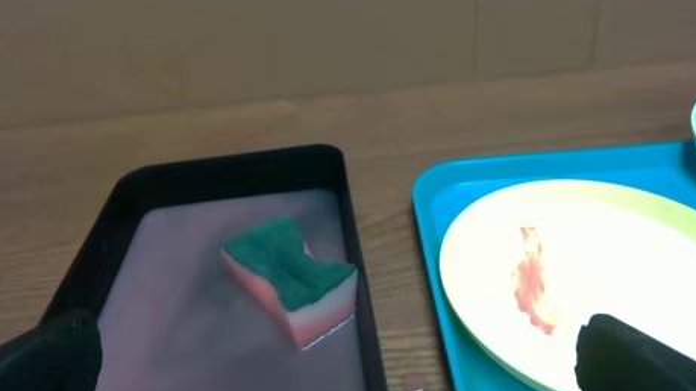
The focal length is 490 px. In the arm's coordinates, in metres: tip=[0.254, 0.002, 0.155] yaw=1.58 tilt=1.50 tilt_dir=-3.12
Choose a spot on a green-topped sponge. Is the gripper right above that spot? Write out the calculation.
Green-topped sponge: at (302, 288)
Spot straight below the gripper: below the picture
Error right in the picture ≈ -0.034 m
Error up in the picture ≈ 0.150 m
Picture right, in the arm's axes = (cos(yaw), sin(yaw)) = (cos(1.58), sin(1.58)) = (-0.009, 1.000)
Picture up, in the arm's axes = (-sin(yaw), cos(yaw)) = (-1.000, -0.009)
Move = error right × picture right + error up × picture up = -0.034 × (-0.009, 1.000) + 0.150 × (-1.000, -0.009) = (-0.150, -0.035) m
Goal = tip + move = (0.254, 0.002) + (-0.150, -0.035) = (0.104, -0.033) m
Length of the move = √((-0.150)² + (-0.035)²) = 0.154 m
Lined up (within 0.02 m)? 0.154 ≥ 0.02, so no
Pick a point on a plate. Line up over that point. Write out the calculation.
Plate: at (643, 261)
Spot straight below the gripper: below the picture
Error right in the picture ≈ 0.183 m
Error up in the picture ≈ 0.175 m
Picture right, in the arm's axes = (cos(yaw), sin(yaw)) = (cos(1.58), sin(1.58)) = (-0.009, 1.000)
Picture up, in the arm's axes = (-sin(yaw), cos(yaw)) = (-1.000, -0.009)
Move = error right × picture right + error up × picture up = 0.183 × (-0.009, 1.000) + 0.175 × (-1.000, -0.009) = (-0.177, 0.181) m
Goal = tip + move = (0.254, 0.002) + (-0.177, 0.181) = (0.077, 0.183) m
Length of the move = √((-0.177)² + 0.181²) = 0.253 m
Already lined up (within 0.02 m)? 0.253 ≥ 0.02, so no
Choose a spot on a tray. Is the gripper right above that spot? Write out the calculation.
Tray: at (663, 168)
Spot straight below the gripper: below the picture
Error right in the picture ≈ 0.253 m
Error up in the picture ≈ 0.281 m
Picture right, in the arm's axes = (cos(yaw), sin(yaw)) = (cos(1.58), sin(1.58)) = (-0.009, 1.000)
Picture up, in the arm's axes = (-sin(yaw), cos(yaw)) = (-1.000, -0.009)
Move = error right × picture right + error up × picture up = 0.253 × (-0.009, 1.000) + 0.281 × (-1.000, -0.009) = (-0.283, 0.250) m
Goal = tip + move = (0.254, 0.002) + (-0.283, 0.250) = (-0.029, 0.252) m
Length of the move = √((-0.283)² + 0.250²) = 0.378 m
Lined up (within 0.02 m)? 0.378 ≥ 0.02, so no
